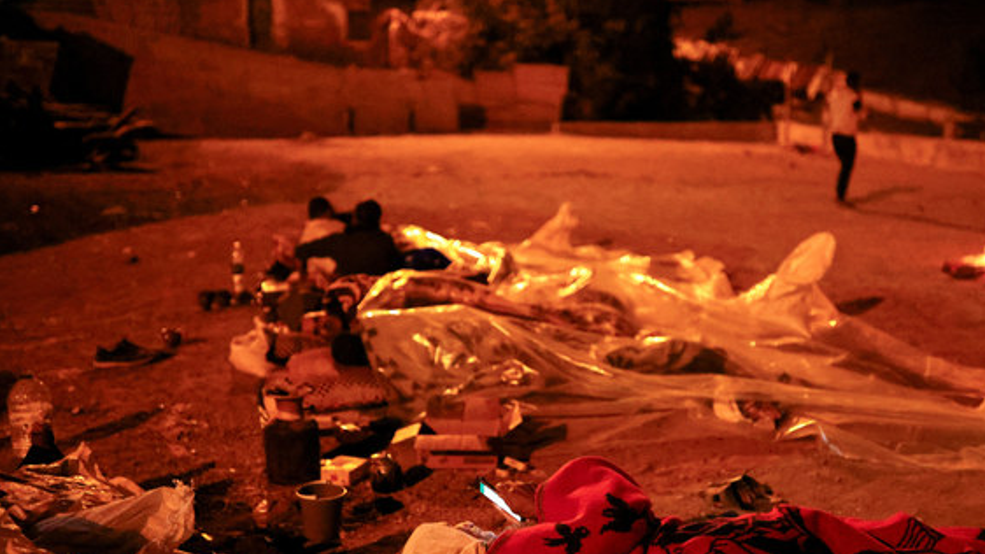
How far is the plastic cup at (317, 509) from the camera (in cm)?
386.3
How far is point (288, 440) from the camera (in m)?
4.465
